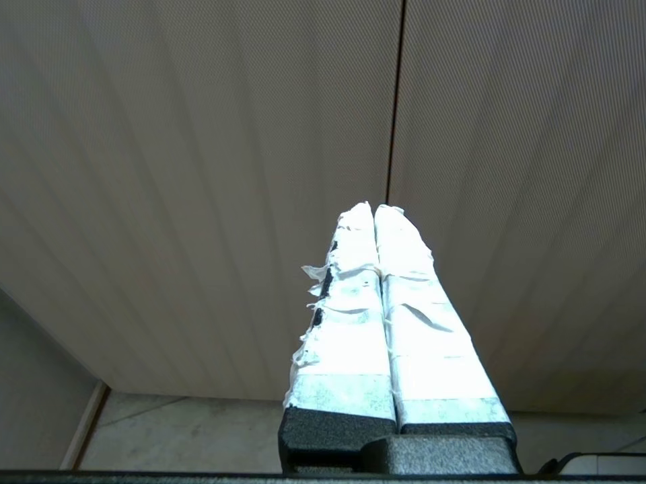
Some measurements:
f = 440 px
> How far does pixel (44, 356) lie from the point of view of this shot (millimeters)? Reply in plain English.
Pixel (44, 356) lies at roughly 644 mm from the camera.
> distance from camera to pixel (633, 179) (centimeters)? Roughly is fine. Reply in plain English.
Pixel (633, 179) lies at roughly 31 cm from the camera.
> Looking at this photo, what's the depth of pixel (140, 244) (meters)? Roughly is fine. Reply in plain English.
The camera sees pixel (140, 244) at a depth of 0.42 m.
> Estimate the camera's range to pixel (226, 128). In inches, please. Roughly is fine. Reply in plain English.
Measured from the camera, pixel (226, 128) is 12 in away.
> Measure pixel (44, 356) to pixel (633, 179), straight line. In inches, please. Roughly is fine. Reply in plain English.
The estimated distance from pixel (633, 179) to pixel (44, 356) is 29 in.
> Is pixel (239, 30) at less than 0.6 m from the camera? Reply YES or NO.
YES
